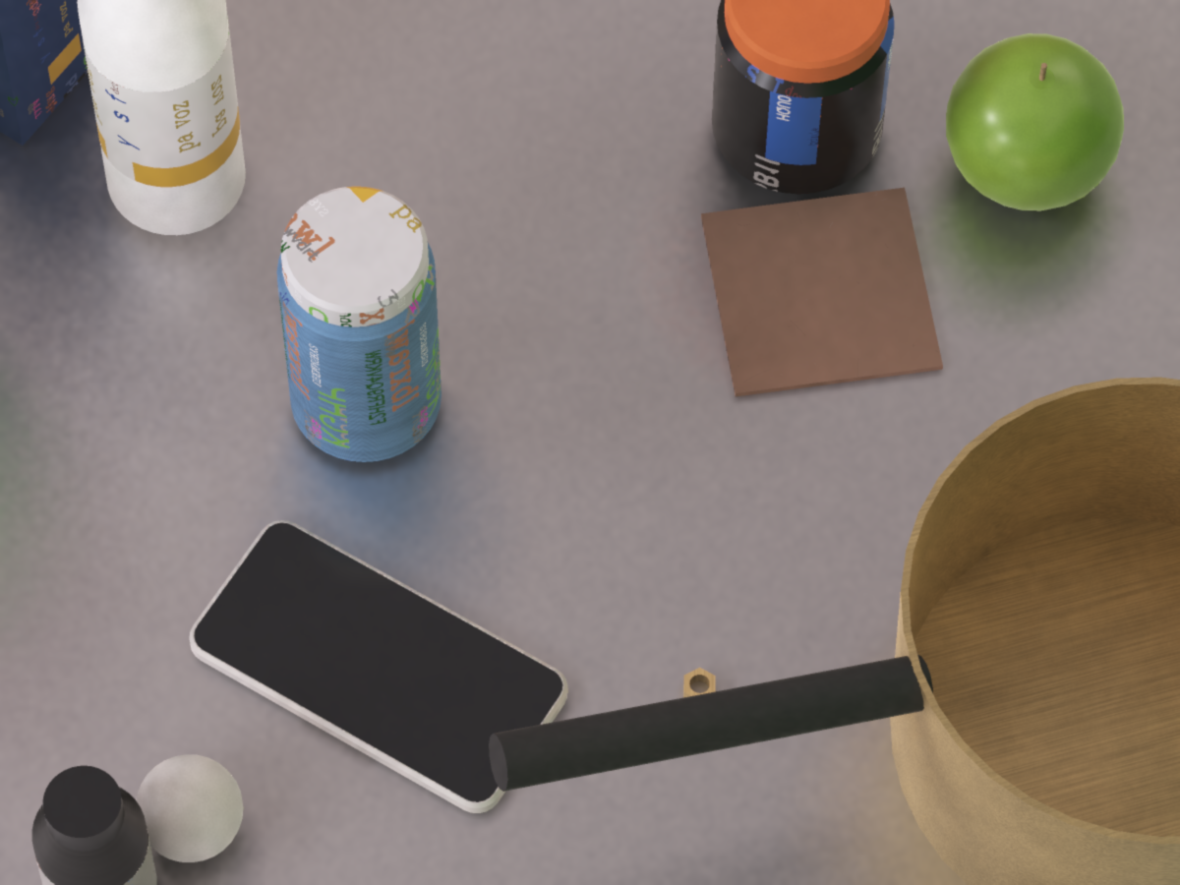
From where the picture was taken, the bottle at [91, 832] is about one hundred seventy-seven centimetres away.
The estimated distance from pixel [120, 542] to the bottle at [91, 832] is twenty centimetres.
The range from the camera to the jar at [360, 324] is one hundred eighty-five centimetres.
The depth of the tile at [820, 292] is one hundred ninety-nine centimetres.
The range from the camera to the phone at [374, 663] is one hundred ninety centimetres.
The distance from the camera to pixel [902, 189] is two hundred one centimetres.
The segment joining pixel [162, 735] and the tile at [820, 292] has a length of thirty-four centimetres.
